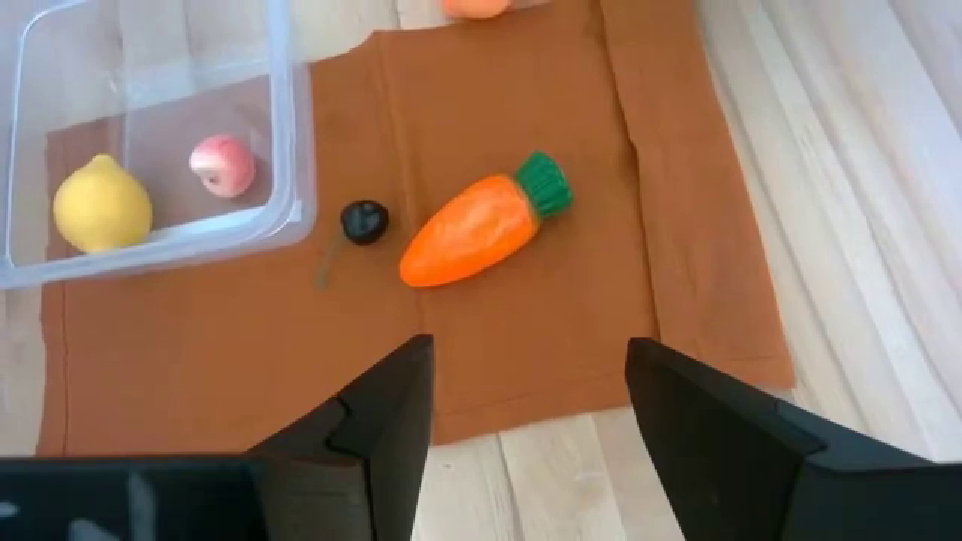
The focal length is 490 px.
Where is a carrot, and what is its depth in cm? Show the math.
Location: (486, 224)
Endpoints: (402, 279), (561, 173)
Size in the image = sqrt((561 - 402)^2 + (279 - 173)^2) = 191 px
Real size ≈ 9.2 cm
Depth = focal length * real size / size in the image = 490 * 9.2 / 191 = 23.6 cm
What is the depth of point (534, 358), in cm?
24.6
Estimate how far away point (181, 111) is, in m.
0.305
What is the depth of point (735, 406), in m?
0.073
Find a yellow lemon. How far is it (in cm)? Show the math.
Location: (101, 200)
Endpoints: (71, 243), (135, 179)
Size in the image = sqrt((135 - 71)^2 + (243 - 179)^2) = 91 px
Real size ≈ 4.7 cm
Depth = focal length * real size / size in the image = 490 * 4.7 / 91 = 25.3 cm
